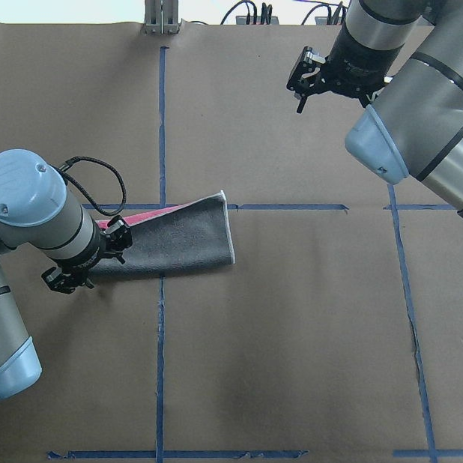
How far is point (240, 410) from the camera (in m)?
0.781
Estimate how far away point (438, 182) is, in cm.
51.2
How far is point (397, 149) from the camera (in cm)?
51.2
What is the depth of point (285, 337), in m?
0.820
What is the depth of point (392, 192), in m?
0.908
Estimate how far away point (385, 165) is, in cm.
51.9
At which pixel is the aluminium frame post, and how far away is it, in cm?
(161, 16), 99.2 cm
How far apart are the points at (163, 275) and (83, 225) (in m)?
0.257
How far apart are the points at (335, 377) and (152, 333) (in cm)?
28.7
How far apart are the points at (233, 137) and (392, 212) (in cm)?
30.5
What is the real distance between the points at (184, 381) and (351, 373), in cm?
25.5
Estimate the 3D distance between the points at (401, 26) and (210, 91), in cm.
46.3
